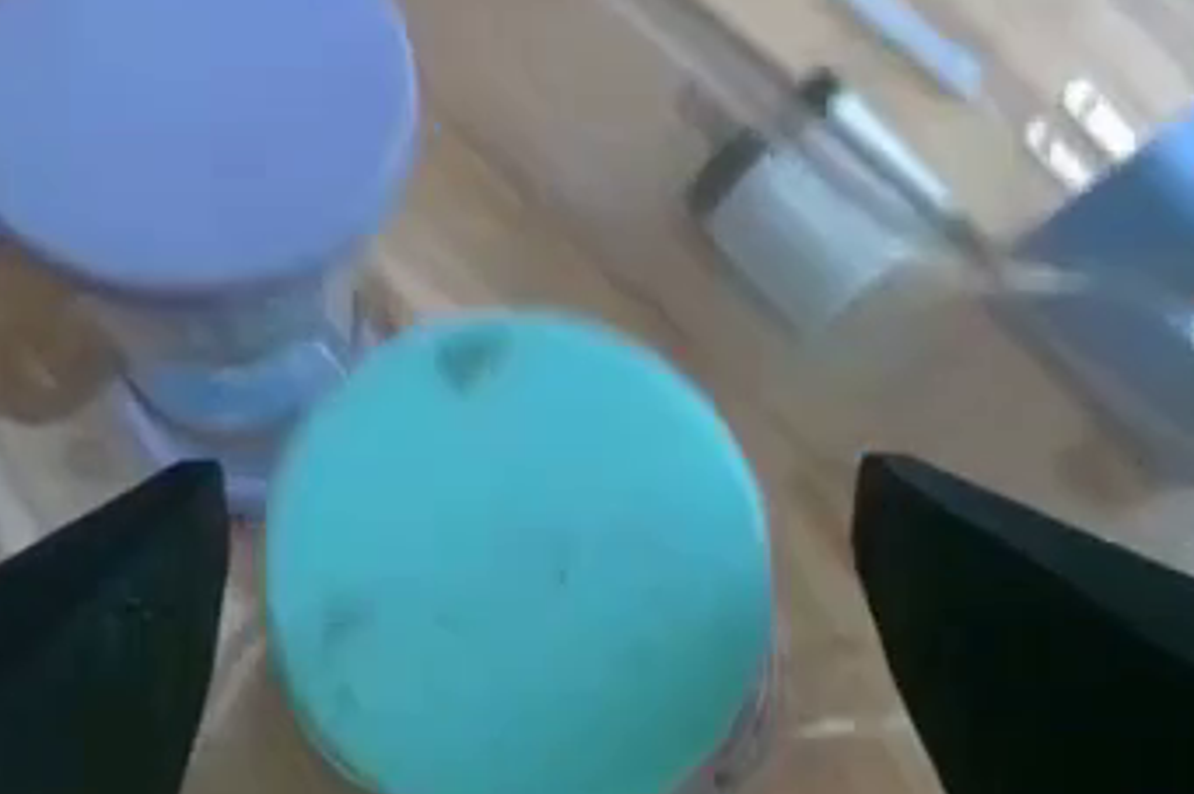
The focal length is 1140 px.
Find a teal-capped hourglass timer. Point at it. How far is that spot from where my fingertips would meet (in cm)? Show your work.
Where the fingertips would meet: pixel (567, 499), depth ≈ 10.9 cm
Teal-capped hourglass timer: pixel (512, 571), depth ≈ 9.3 cm
Forward = object depth − fingertip depth = 9.3 − 10.9 = -1.6 cm
Right of the fingertips ≈ -0.6 cm
Down from the fingertips ≈ 0.3 cm
Total distance = √(forward² + right² + down²) = √((-1.6)² + (-0.6)² + 0.3²) = 1.7 cm
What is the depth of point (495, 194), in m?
0.221
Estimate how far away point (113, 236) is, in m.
0.100
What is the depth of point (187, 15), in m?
0.109
